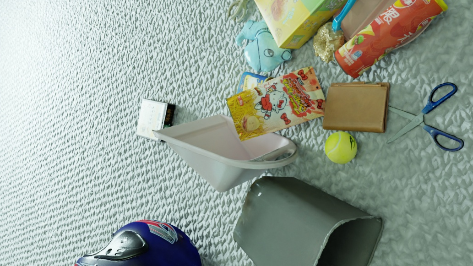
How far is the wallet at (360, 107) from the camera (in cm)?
86.1
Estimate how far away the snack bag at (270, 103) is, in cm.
92.1
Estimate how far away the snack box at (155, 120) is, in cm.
119.9
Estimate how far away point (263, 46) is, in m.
0.984
